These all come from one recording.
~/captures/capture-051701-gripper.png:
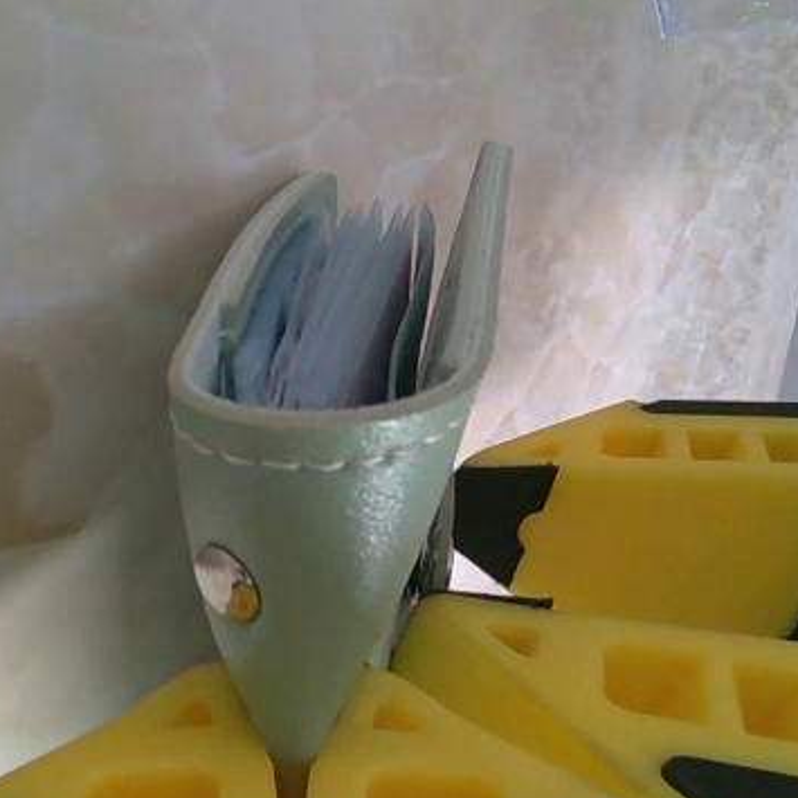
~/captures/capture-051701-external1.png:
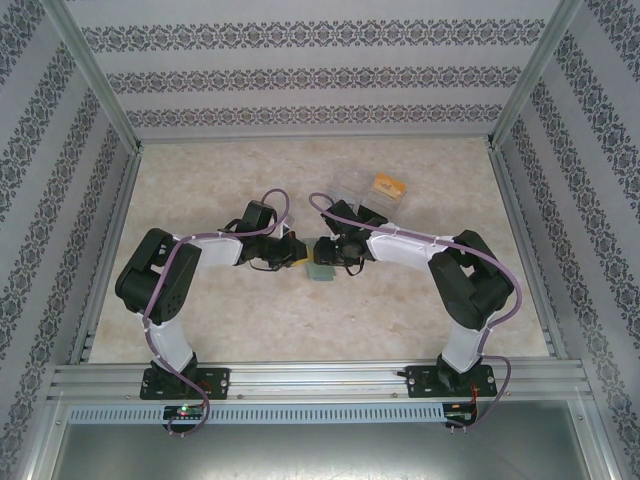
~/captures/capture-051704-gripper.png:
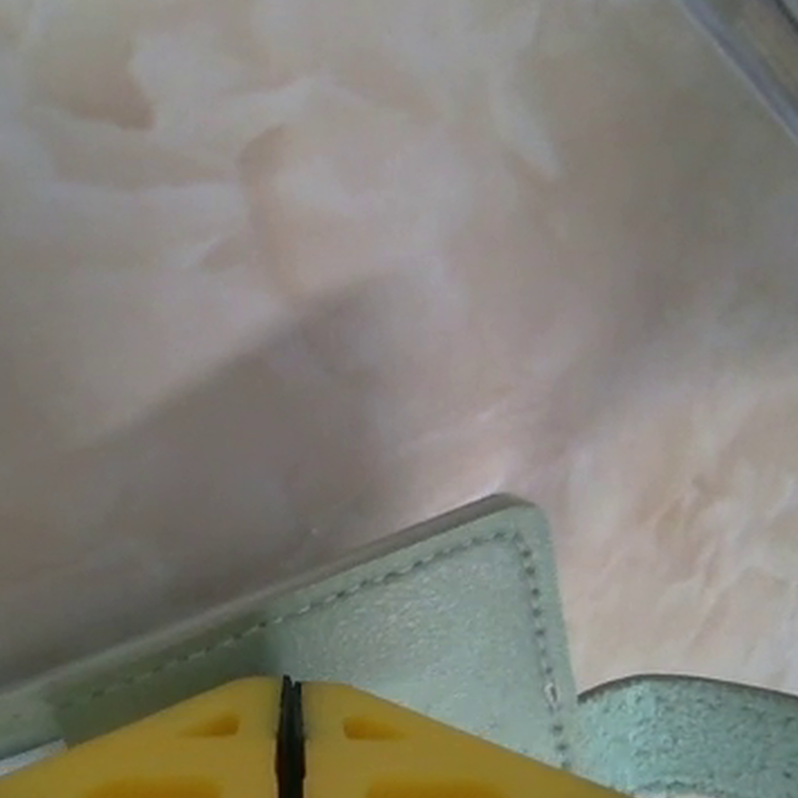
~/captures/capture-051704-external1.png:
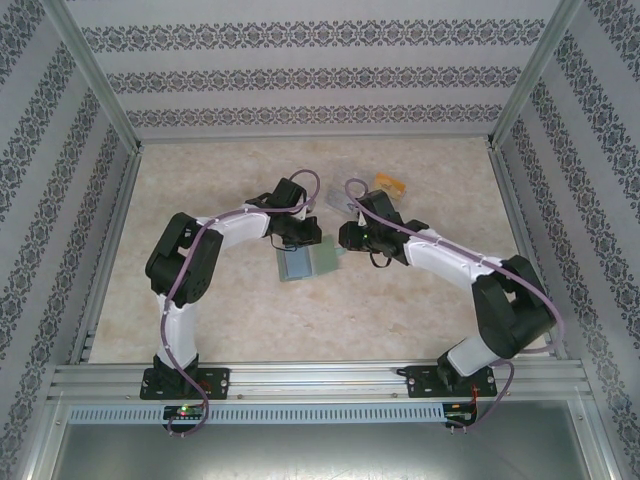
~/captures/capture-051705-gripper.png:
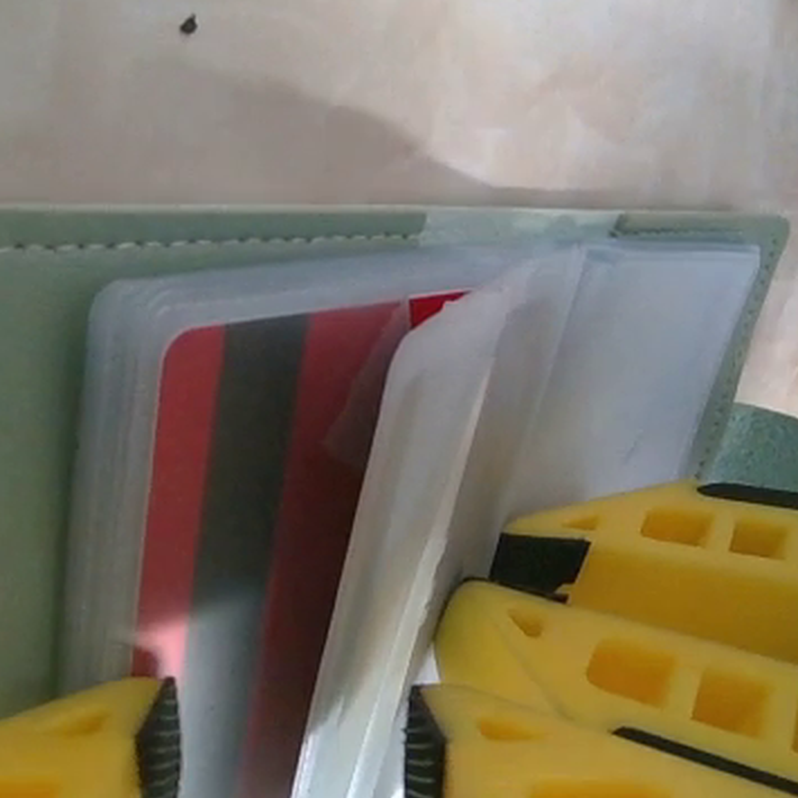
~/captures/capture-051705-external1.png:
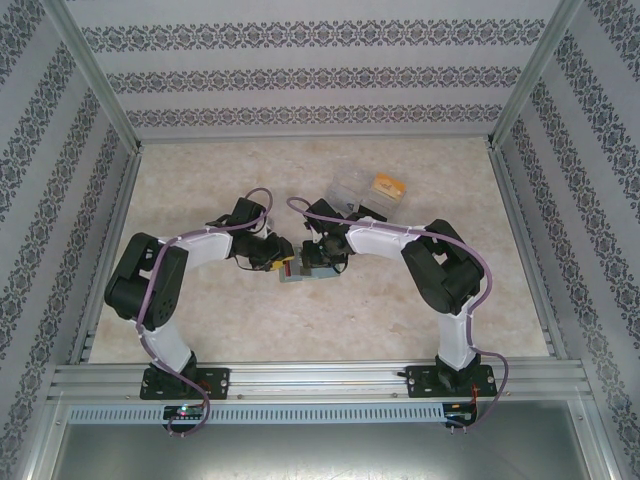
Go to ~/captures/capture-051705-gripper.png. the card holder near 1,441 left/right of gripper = left
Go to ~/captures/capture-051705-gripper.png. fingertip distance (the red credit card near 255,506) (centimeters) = 2.3
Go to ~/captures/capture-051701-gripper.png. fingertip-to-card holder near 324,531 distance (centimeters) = 3.6
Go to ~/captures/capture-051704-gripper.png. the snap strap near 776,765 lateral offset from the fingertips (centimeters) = right 6.3
